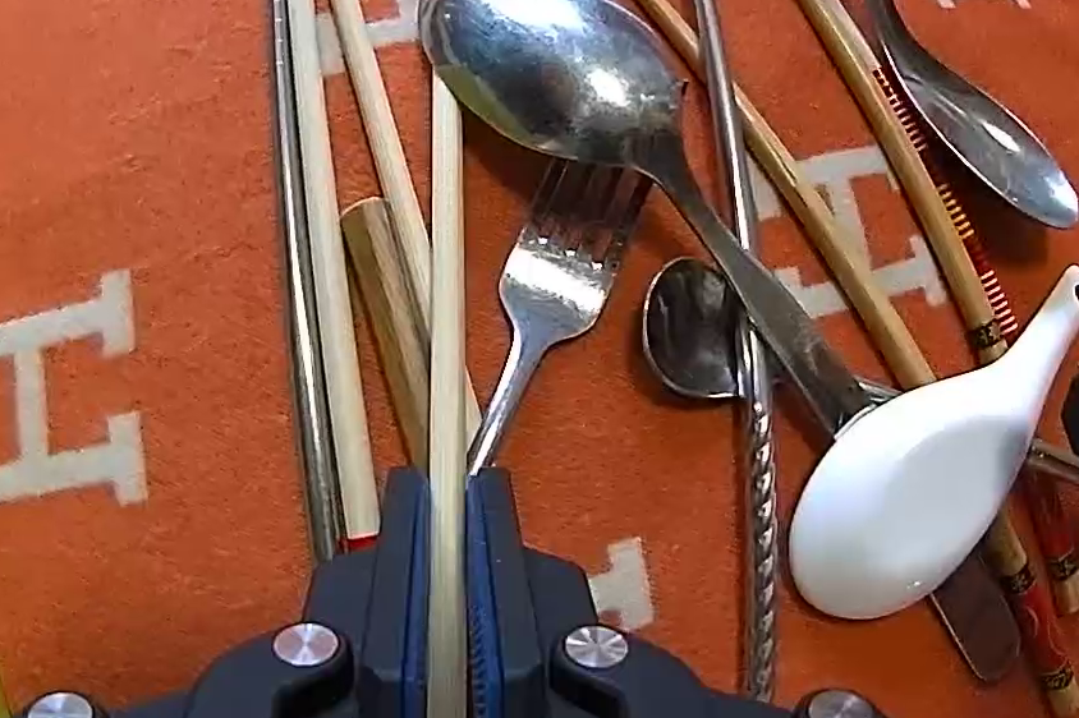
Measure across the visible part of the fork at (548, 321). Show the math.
Real span ≈ 1.7 cm
Edges: (500, 301), (580, 334)
Span in pixels = √((580 - 500)² + (334 - 301)²) = 87 px
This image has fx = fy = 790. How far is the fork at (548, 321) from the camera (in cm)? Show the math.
Depth = focal length · real span / span in pixels = 790 · 1.7 / 87 = 15.4 cm
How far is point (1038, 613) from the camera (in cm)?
13.0
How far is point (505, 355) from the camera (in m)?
0.147
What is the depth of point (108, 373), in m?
0.142
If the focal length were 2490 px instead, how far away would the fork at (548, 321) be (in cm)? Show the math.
Depth = focal length · real span / span in pixels = 2490 · 1.7 / 87 = 48.7 cm
